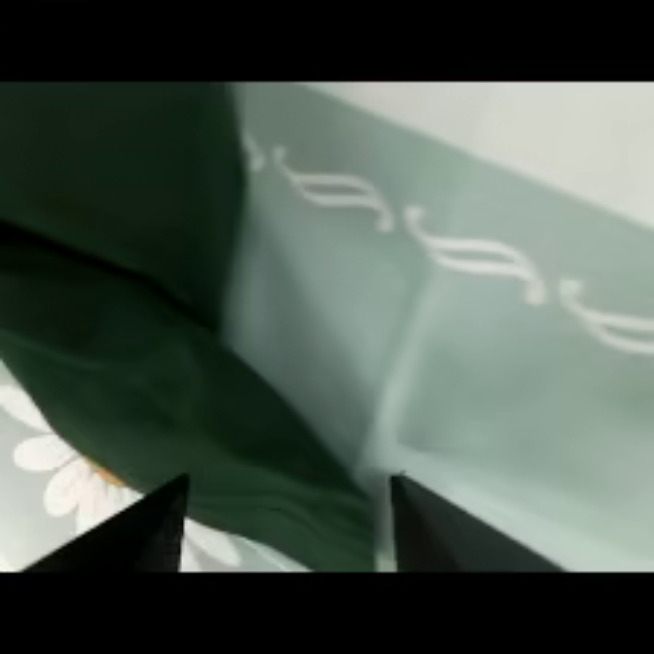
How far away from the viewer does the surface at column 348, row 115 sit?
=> Around 0.146 meters
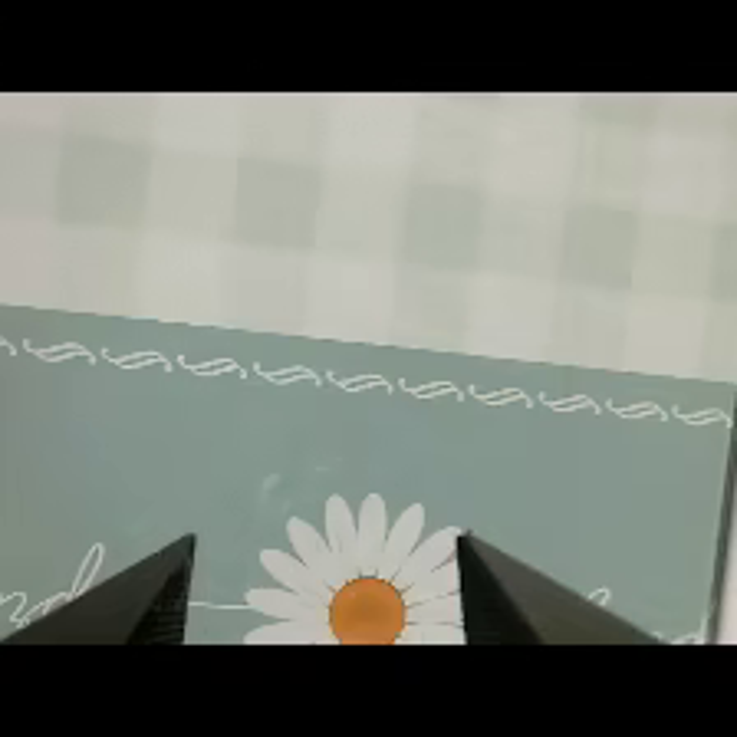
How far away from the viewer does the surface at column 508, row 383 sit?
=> Around 0.382 meters
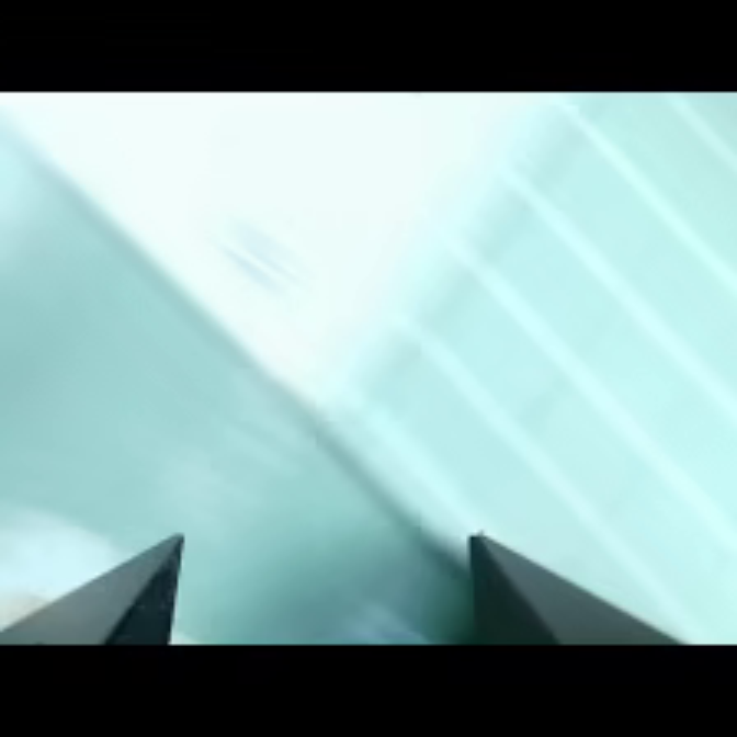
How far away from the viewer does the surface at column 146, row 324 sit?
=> Around 0.359 meters
